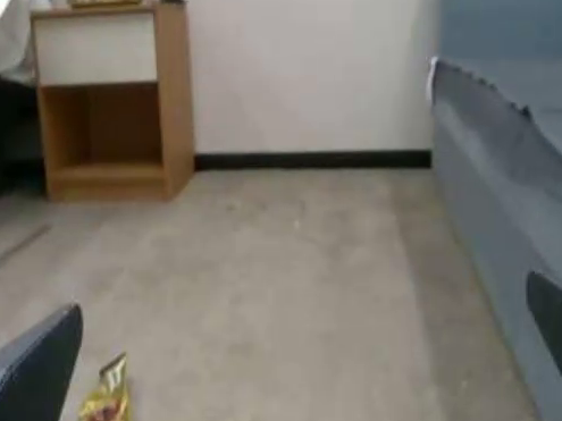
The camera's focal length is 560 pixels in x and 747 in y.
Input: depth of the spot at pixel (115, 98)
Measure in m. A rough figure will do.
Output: 1.93 m
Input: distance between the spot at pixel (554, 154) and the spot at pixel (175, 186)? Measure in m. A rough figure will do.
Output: 1.27 m
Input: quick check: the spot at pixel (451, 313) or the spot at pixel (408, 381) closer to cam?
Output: the spot at pixel (408, 381)
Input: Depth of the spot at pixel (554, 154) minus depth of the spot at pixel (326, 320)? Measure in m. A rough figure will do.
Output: -0.38 m
